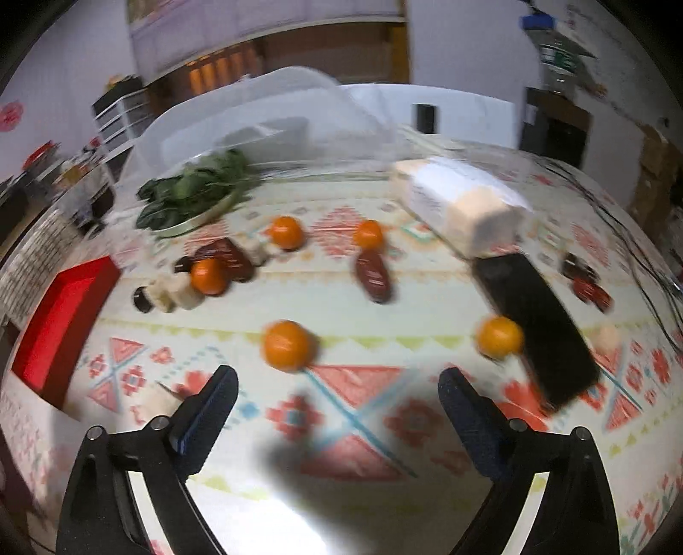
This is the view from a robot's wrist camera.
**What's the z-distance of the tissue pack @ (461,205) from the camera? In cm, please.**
21.1 centimetres

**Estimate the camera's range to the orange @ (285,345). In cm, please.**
16.7 centimetres

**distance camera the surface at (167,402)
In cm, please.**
14.0 centimetres

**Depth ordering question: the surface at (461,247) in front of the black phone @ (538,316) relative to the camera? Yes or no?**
no

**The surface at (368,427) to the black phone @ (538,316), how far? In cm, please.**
16.5 centimetres

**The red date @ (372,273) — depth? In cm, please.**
20.7 centimetres

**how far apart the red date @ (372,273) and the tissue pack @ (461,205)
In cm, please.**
10.8 centimetres

